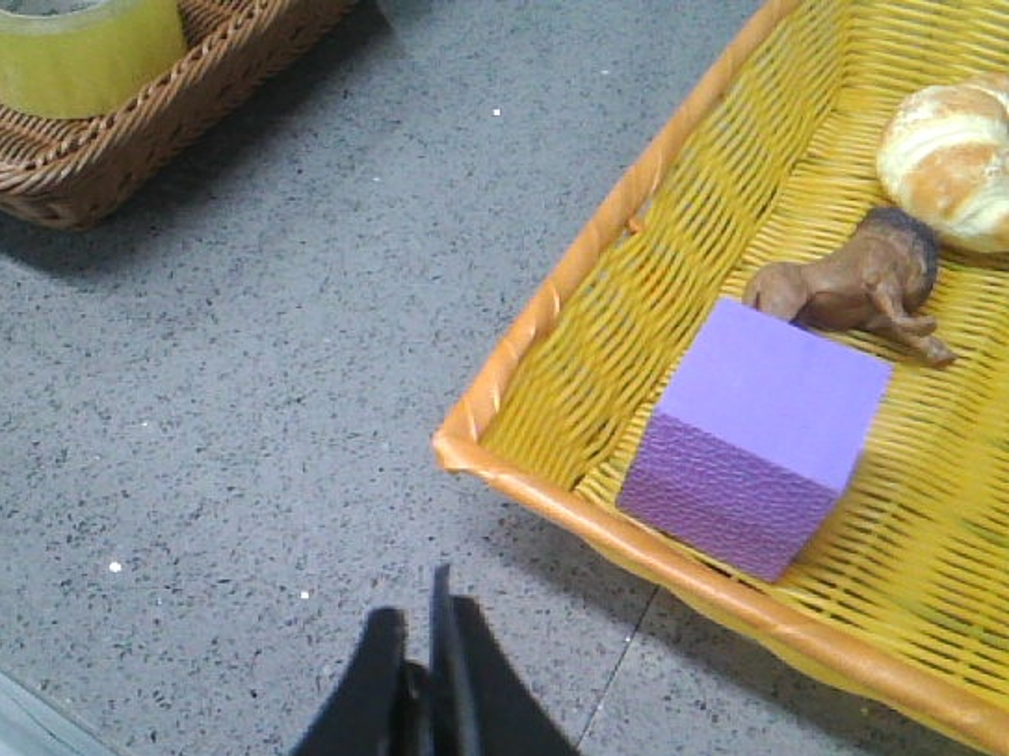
Question: Which way, left or right, should the bread roll be dragged across the image to reach the tape?
[A] right
[B] left
Answer: B

Question: From the purple block @ 751,446, in which camera directions and by how much does the bread roll @ 944,143 lie? Left/right, up/down, forward/back please.
[A] right 0.126 meters, up 0.128 meters, forward 0.116 meters
[B] left 0.126 meters, down 0.128 meters, forward 0.116 meters
[C] right 0.126 meters, down 0.128 meters, forward 0.116 meters
[D] left 0.126 meters, up 0.128 meters, forward 0.116 meters
Answer: A

Question: Against the tape, is the purple block @ 751,446 farther from or nearer to the camera? Select farther or closer.
[A] closer
[B] farther
Answer: A

